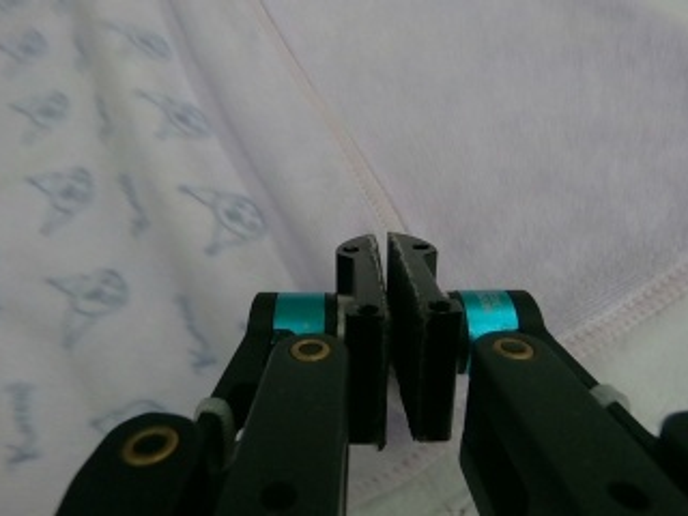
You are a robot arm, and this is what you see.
Input: Where along the depth axis is pixel 456,259, counting from the camera?
[A] 26.6 centimetres [B] 14.0 centimetres
Output: B
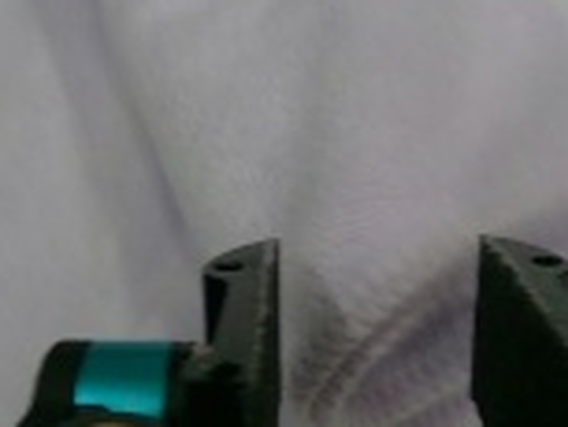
Input: Where along the depth axis is pixel 120,417, counting from the camera?
[A] 22.7 centimetres [B] 7.1 centimetres [C] 12.7 centimetres [D] 4.0 centimetres
Output: B
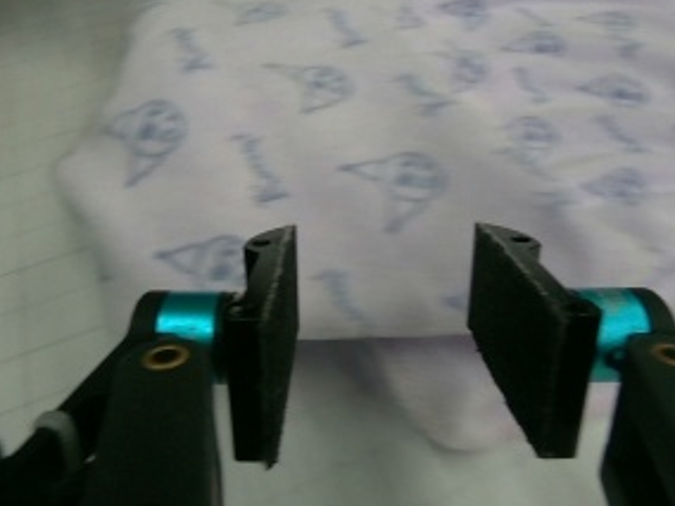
Input: Where along the depth axis is pixel 571,24, counting from the camera?
[A] 28.9 centimetres [B] 46.4 centimetres
Output: A
